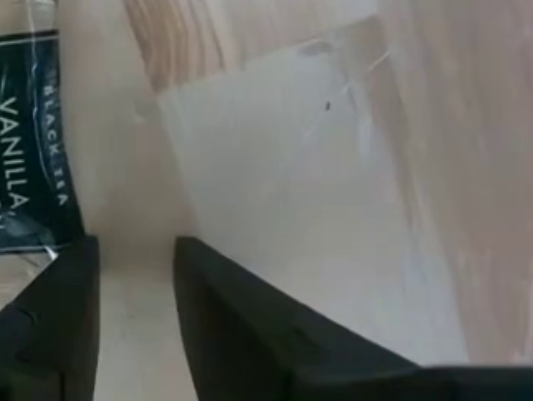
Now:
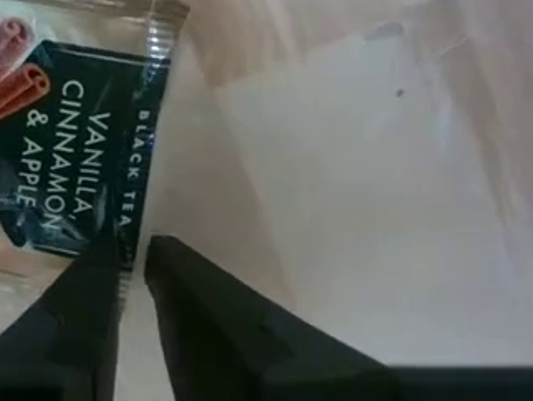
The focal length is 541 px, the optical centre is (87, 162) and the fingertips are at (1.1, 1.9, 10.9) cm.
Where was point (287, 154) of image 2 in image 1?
[225, 155]
